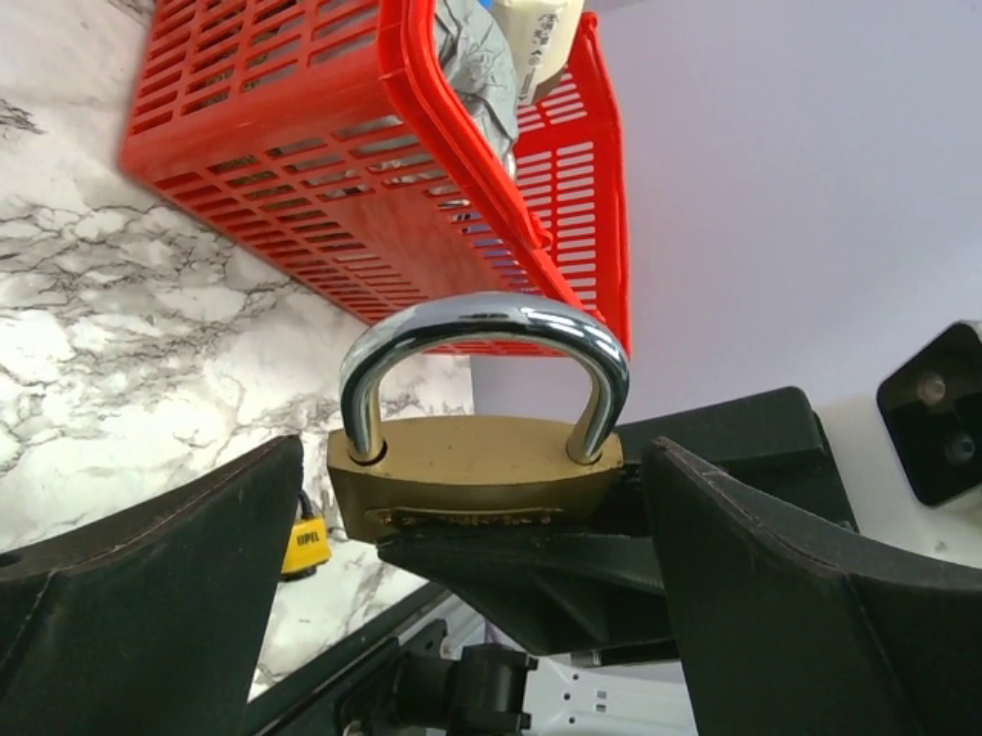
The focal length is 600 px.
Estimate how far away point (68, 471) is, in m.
0.33
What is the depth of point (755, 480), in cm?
17.7
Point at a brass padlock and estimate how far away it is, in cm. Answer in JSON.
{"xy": [465, 471], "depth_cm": 12.8}
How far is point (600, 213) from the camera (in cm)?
67.5
